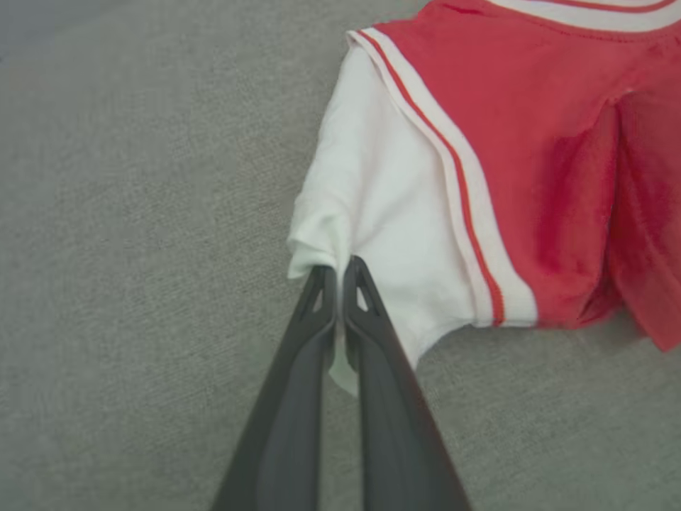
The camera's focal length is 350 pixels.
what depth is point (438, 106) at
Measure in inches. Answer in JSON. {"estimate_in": 6.4}
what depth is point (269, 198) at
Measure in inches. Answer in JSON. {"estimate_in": 6.6}
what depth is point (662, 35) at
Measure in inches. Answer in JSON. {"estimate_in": 6.7}
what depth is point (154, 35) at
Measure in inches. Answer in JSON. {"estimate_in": 8.3}
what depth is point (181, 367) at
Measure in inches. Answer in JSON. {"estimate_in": 5.9}
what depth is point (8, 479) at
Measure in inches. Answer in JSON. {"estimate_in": 5.7}
